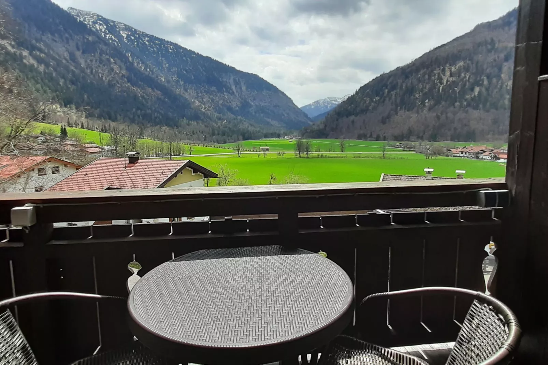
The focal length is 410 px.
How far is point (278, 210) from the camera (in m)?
1.454
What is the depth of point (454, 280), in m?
1.509
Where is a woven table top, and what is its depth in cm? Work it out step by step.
Position in the image: (242, 297)
Opposite edges: (128, 305), (351, 290)
Size in pixels = sqrt((351 - 128)^2 + (305 - 290)^2) = 224 px
Physical size: about 69.0 cm
Distance = focal length * physical size / size in pixels = 410 * 69.0 / 224 = 126.3 cm
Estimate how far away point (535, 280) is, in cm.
143.1
